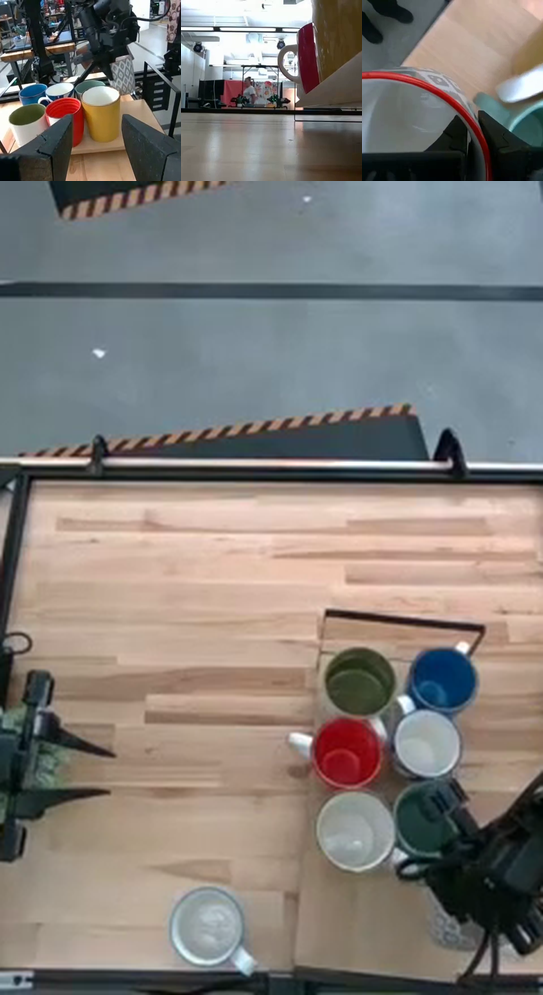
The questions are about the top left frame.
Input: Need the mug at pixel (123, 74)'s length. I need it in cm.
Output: Around 11.2 cm
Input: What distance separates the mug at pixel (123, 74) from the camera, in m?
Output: Around 0.471 m
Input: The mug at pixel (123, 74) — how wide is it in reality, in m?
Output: Around 0.063 m
